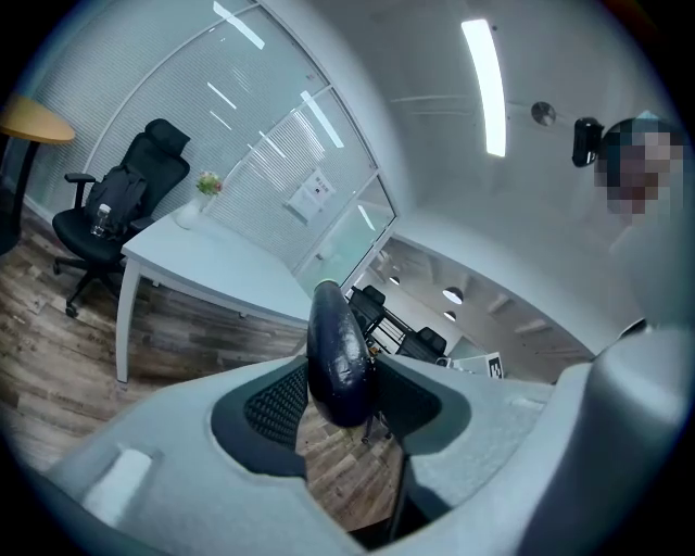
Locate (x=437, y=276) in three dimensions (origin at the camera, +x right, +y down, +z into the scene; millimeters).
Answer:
(3018, -17, 5074)

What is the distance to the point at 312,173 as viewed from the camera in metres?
1.41

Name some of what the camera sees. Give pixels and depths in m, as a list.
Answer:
- eggplant (340, 348): 0.098 m

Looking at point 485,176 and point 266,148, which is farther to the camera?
point 485,176

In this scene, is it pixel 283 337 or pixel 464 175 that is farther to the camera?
pixel 464 175

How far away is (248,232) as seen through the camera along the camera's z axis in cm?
131.8

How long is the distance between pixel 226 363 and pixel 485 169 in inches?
148.19

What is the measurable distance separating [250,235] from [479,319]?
699.6 centimetres

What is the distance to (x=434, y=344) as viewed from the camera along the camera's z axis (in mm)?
1550

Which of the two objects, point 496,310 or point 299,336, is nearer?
point 299,336

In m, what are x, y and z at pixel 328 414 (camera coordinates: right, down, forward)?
(-0.011, 0.083, 0.082)

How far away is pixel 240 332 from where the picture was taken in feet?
4.53

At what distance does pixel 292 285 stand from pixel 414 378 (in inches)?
46.70

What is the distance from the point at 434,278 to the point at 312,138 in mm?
5339

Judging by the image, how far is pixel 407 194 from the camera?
2.40m

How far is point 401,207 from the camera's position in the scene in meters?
2.46

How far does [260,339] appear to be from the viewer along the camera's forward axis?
150.6 centimetres

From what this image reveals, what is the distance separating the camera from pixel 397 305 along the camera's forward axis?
5943 millimetres
